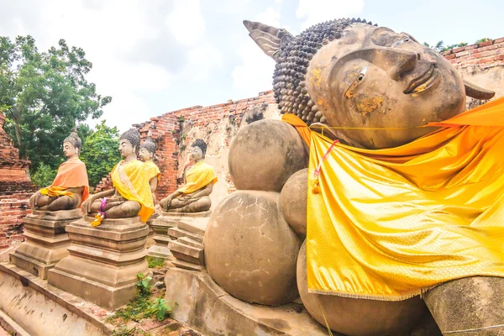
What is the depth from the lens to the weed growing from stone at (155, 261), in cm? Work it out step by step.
Edge pixels: (147, 260), (164, 260)
Real size parallel to the image plane ≈ 22.7 cm
Size in pixels = 164 - 147 = 17 px
Focal length ≈ 280 px
Distance = focal length · real size / size in pixels = 280 · 22.7 / 17 = 373.9 cm
